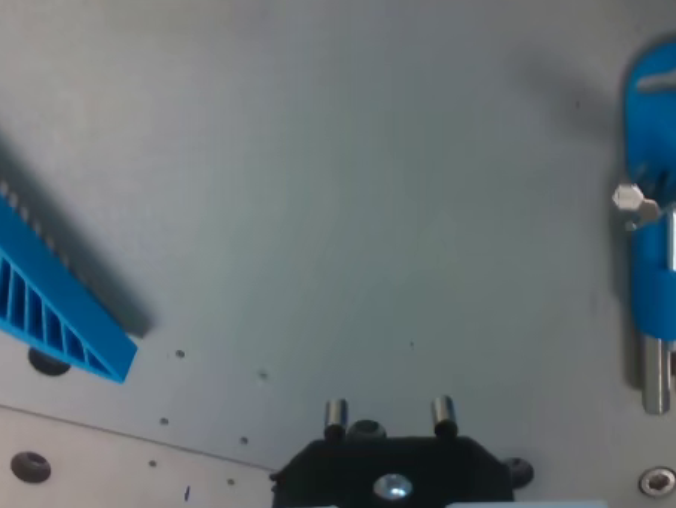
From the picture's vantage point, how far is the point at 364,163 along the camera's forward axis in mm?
349

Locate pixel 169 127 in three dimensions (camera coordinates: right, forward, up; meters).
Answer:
(-0.064, 0.347, 0.048)

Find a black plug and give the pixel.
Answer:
(392, 470)

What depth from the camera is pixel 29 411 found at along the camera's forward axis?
40.5 centimetres

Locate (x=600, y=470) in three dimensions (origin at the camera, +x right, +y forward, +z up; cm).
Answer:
(12.0, 40.6, -9.9)

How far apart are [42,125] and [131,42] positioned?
49mm

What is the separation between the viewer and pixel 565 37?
1.073 feet

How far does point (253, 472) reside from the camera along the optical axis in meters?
0.413

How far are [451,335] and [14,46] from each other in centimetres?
20.3

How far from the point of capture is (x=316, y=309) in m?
0.377

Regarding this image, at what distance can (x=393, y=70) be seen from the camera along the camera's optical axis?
33.4 cm

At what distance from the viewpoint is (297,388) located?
0.394 m

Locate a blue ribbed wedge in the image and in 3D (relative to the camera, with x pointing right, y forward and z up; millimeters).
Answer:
(12, 261), at (-119, 338, -3)

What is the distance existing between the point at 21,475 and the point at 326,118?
8.74 inches

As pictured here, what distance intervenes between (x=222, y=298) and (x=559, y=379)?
0.488 feet

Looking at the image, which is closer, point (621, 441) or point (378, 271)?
point (378, 271)

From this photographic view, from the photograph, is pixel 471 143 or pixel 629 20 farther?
pixel 471 143

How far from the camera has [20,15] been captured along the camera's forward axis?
13.08 inches

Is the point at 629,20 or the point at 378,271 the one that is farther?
the point at 378,271
